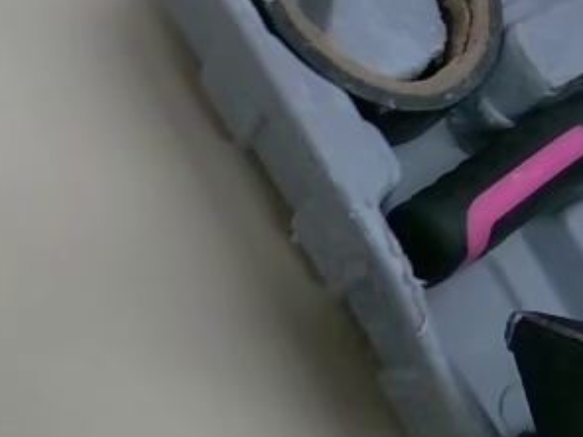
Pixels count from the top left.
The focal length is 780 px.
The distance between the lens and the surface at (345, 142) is 0.101 m.
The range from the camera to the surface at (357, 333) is 0.114 m.
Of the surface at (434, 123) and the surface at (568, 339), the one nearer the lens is the surface at (568, 339).
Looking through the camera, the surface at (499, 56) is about 0.122 m away.
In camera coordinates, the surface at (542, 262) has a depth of 0.124 m.
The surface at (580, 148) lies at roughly 0.117 m from the camera.
